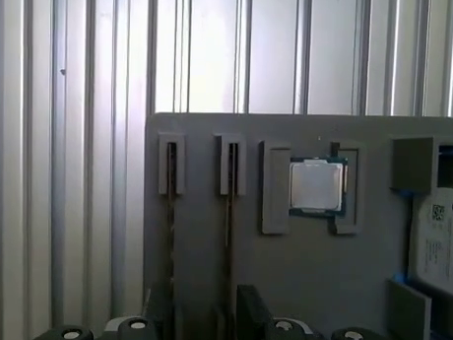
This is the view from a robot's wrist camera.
Operator: How far should the jaws open to grab the silver processor chip?
Robot: Somewhere near 1.2 in.
Operator: How far are the grey parts holder seen at (301, 271) and the silver processor chip seen at (317, 185) from each other?
Robot: I get 2.3 in.
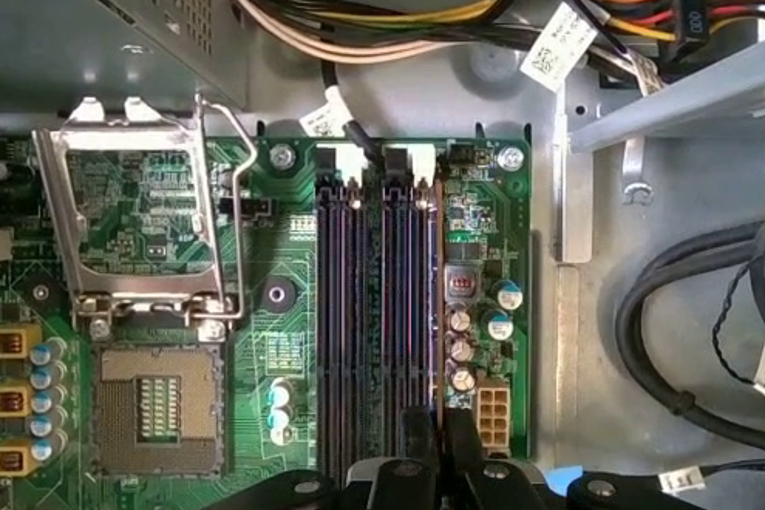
Operator: How far should the jaws open to grab the square silver CPU socket?
Robot: Somewhere near 1.6 in.
